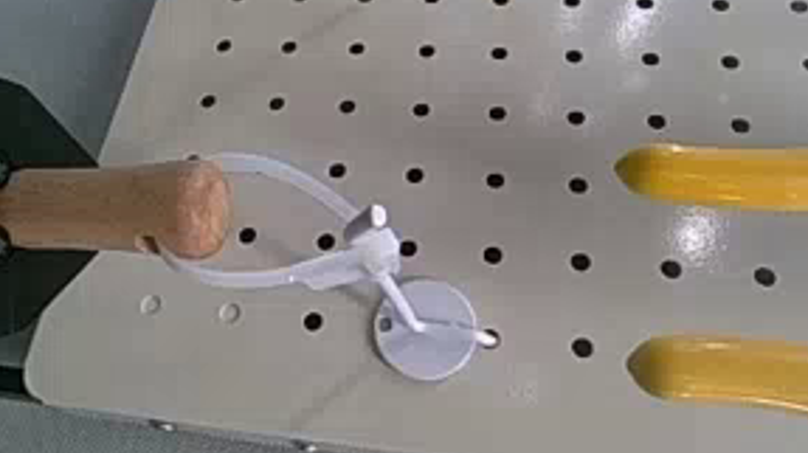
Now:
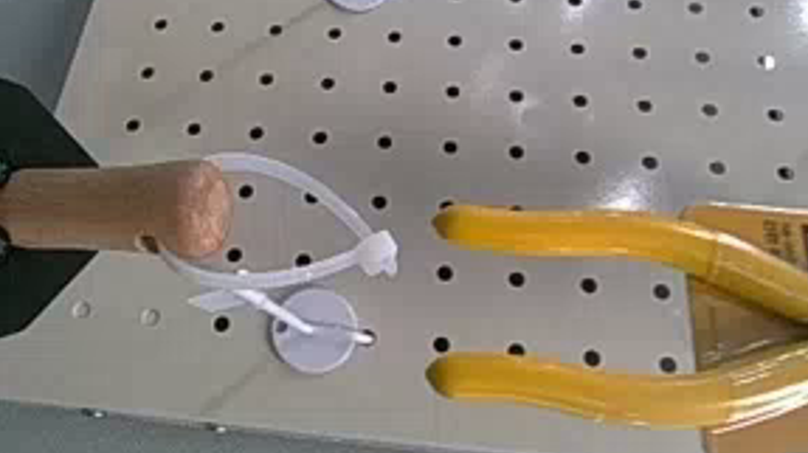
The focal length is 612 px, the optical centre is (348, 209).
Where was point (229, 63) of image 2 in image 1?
[314, 33]
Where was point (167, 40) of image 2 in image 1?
[245, 12]
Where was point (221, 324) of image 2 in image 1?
[311, 322]
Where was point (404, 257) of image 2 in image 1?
[528, 243]
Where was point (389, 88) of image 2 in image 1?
[499, 54]
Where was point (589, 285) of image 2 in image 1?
[767, 277]
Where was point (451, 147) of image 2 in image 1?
[577, 118]
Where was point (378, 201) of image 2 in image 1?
[494, 179]
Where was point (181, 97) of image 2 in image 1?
[261, 70]
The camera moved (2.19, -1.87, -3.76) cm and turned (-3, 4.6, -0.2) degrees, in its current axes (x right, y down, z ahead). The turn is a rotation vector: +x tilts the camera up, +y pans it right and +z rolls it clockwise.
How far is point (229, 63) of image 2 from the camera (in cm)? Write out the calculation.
Match in image 1: (314, 33)
Lens distortion: small
With the camera's turn undone = (314, 33) rotated by (3, -4.6, 0.2) degrees = (264, -4)
Disparity in y = -4 − 63 = -67 px
Pixels from centre = -4 − 209 = -213 px
Depth = (focal length × move down − pixels from centre × move ahead) ÷ disparity = (612 × (-1.87) − (-213) × (-3.76)) ÷ (-67) = (-1144.44 − 800.88) ÷ (-67) = -1945.32 ÷ (-67) = 29.0 cm
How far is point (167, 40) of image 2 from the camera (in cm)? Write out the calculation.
Match in image 1: (245, 12)
Lens distortion: small
With the camera's turn undone = (245, 12) rotated by (3, -4.6, 0.2) degrees = (192, -28)
Disparity in y = -28 − 40 = -68 px
Pixels from centre = -28 − 209 = -237 px
Depth = (focal length × move down − pixels from centre × move ahead) ÷ disparity = (612 × (-1.87) − (-237) × (-3.76)) ÷ (-68) = (-1144.44 − 891.12) ÷ (-68) = -2035.56 ÷ (-68) = 29.9 cm
